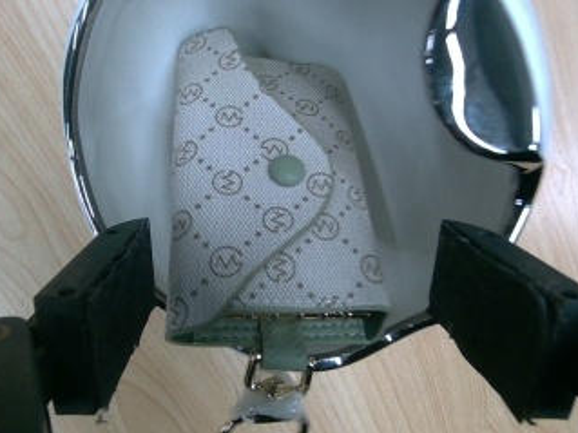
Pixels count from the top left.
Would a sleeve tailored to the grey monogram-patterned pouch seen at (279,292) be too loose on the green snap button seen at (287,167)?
yes

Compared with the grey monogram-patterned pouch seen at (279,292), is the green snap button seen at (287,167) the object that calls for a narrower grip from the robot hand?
yes

